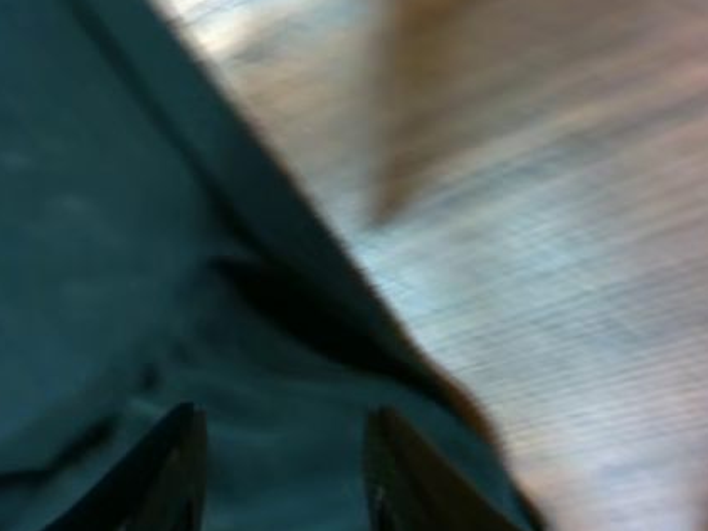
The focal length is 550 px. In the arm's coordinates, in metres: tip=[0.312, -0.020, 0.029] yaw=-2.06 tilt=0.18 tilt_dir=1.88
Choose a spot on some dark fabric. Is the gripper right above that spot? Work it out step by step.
Dark fabric: pixel (49, 266)
Spot straight below the gripper: (304, 296)
Error right in the image ≈ -0.063 m
Error up in the image ≈ 0.003 m
Image right, in the arm's axes = (cos(yaw), sin(yaw)) = (cos(-2.06), sin(-2.06)) = (-0.470, -0.883)
Image up, in the arm's axes = (-sin(yaw), cos(yaw)) = (0.883, -0.470)
Move = error right · image right + error up · image up = -0.063 · (-0.470, -0.883) + 0.003 · (0.883, -0.470) = (0.032, 0.054) m
Target = tip + move = (0.312, -0.020) + (0.032, 0.054) = (0.344, 0.034) m
Distance to move = √(0.032² + 0.054²) = 0.063 m
Lined up (within 0.02 m)? 0.063 ≥ 0.02, so no
